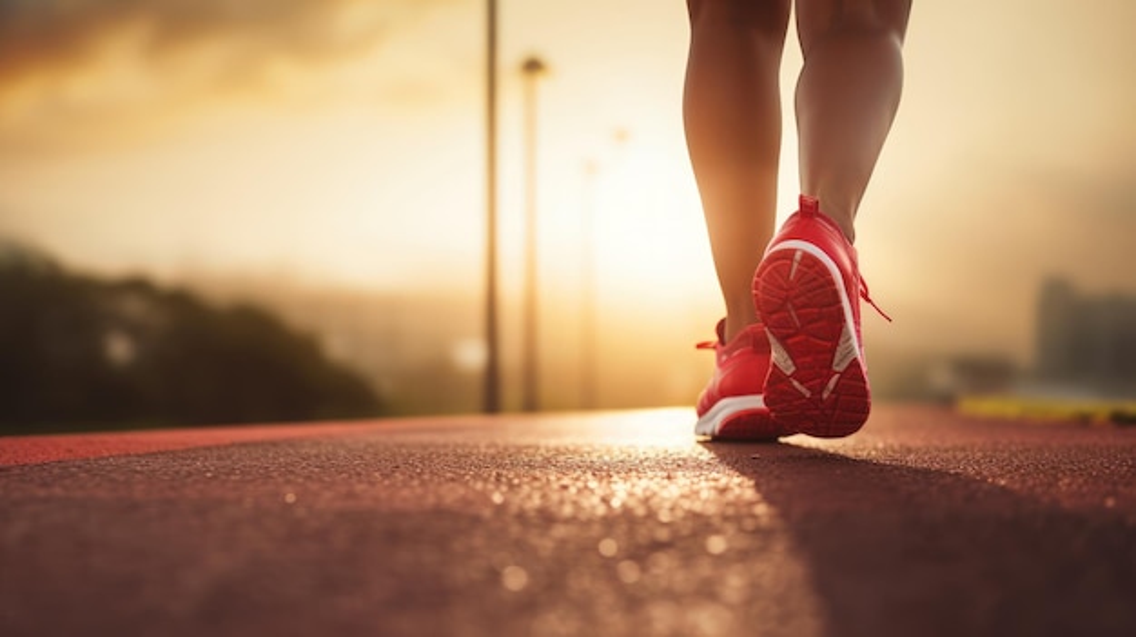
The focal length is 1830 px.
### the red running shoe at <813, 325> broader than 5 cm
Yes

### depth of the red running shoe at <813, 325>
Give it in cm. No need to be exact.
Approx. 165 cm

